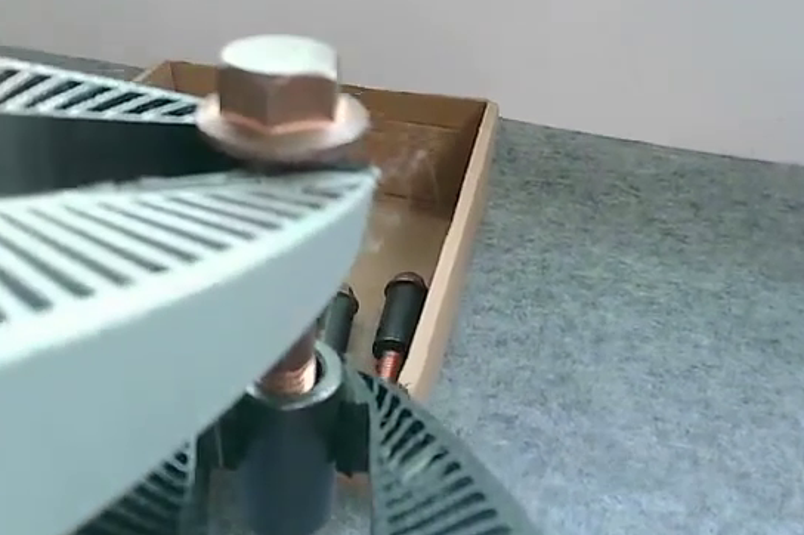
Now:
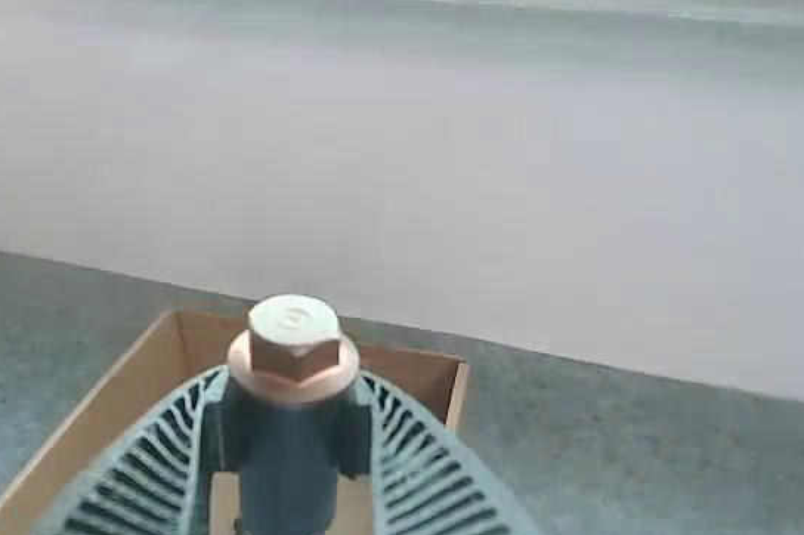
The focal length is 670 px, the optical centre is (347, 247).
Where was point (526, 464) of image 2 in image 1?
[556, 226]
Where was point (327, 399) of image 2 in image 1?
moved
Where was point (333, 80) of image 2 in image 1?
out of view
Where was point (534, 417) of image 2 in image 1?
[565, 186]
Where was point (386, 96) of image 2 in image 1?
out of view
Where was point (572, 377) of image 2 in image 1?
[609, 151]
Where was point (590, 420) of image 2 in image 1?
[627, 188]
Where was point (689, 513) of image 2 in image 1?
[733, 268]
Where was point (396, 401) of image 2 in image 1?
on the gripper
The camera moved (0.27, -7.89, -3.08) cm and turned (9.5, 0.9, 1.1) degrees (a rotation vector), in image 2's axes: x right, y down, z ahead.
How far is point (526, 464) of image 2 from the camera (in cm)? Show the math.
In image 1: (556, 226)
Lens distortion: small
With the camera's turn undone = (556, 226) rotated by (-9.5, -0.9, -1.1) degrees = (547, 334)
Shift in y = 334 - 464 = -130 px
Pixels from centre = 334 - 247 = 87 px
Depth = (focal length · move down - pixels from centre · move ahead) / shift = (670 · (-7.89) - 87 · (-3.08)) / (-130) = (-5286.3 - (-267.96)) / (-130) = -5018.34 / (-130) = 38.6 cm
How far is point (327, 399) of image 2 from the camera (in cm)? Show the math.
In image 1: it moved, so can't triangulate
Estimated depth ≈ 10.9 cm
